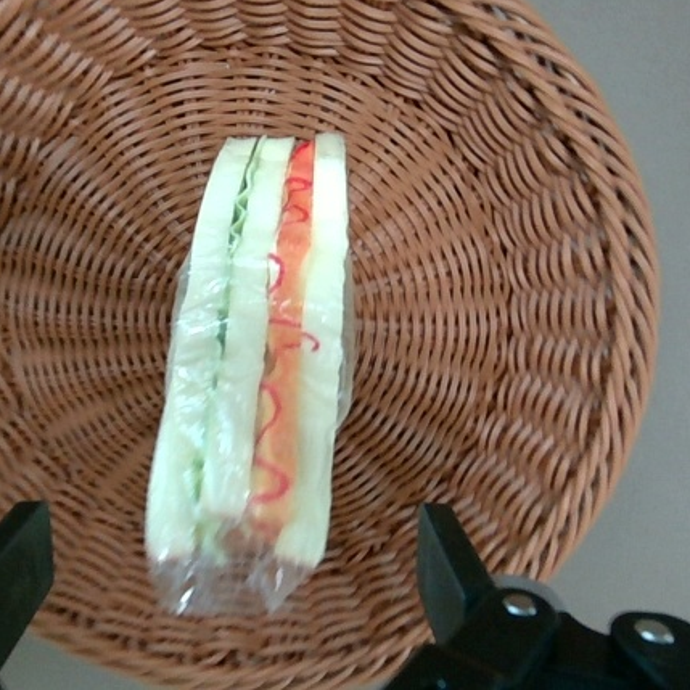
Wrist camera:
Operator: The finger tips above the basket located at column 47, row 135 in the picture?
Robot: no
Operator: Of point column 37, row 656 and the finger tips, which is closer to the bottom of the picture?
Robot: point column 37, row 656
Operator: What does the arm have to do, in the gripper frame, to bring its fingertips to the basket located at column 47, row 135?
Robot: left by 3.3 in / up by 4.2 in / forward by 4.3 in
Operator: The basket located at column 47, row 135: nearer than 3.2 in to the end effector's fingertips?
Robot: no
